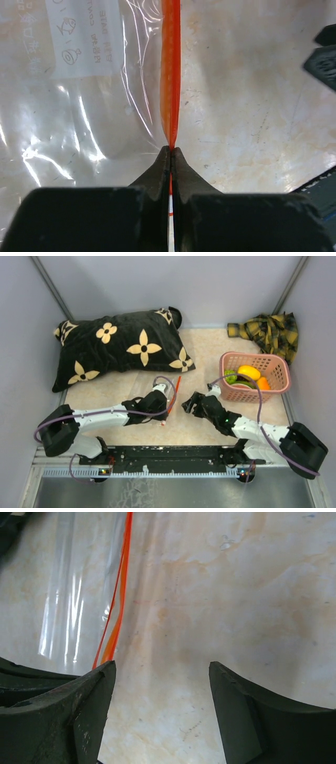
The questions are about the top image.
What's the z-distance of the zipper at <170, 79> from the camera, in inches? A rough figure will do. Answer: About 5 inches
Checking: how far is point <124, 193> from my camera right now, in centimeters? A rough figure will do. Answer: About 3 centimeters
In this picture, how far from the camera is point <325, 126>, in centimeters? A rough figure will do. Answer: About 23 centimeters
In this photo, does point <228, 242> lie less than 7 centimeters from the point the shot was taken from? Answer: Yep
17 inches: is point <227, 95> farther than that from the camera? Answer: Nope
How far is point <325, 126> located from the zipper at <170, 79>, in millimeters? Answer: About 201 millimeters
